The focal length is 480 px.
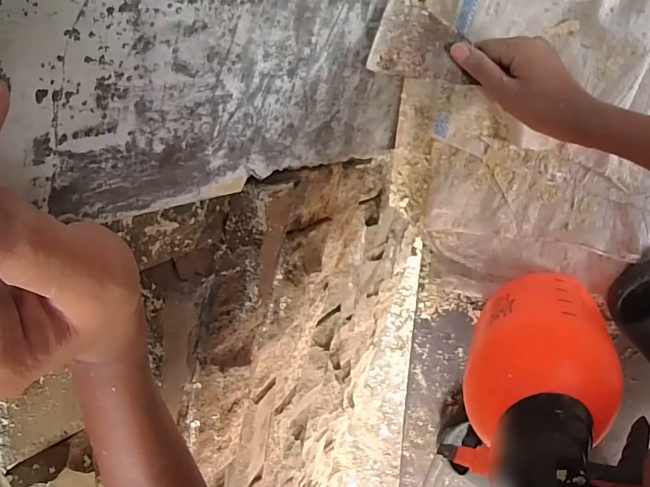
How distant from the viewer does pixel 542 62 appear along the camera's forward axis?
1.144 ft

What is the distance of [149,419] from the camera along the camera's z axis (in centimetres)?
21.9

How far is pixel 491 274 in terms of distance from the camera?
20.76 inches

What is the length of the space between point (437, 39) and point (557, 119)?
0.404ft

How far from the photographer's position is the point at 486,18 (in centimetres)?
40.6

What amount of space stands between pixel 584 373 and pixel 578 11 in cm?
34.8

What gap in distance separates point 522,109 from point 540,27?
4.93 inches

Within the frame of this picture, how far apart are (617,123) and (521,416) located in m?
0.235

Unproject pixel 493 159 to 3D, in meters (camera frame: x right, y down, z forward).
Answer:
(0.181, -0.091, 0.488)

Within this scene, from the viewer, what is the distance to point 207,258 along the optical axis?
361mm

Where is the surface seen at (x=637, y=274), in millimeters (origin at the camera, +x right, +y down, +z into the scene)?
(333, 41, 438)

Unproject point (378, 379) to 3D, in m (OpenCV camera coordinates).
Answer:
(0.142, 0.395, 1.350)

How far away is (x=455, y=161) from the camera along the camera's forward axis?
501mm

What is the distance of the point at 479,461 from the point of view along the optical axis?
0.925ft

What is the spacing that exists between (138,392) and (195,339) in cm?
18.4

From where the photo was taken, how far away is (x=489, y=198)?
0.503 m

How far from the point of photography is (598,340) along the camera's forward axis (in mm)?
348
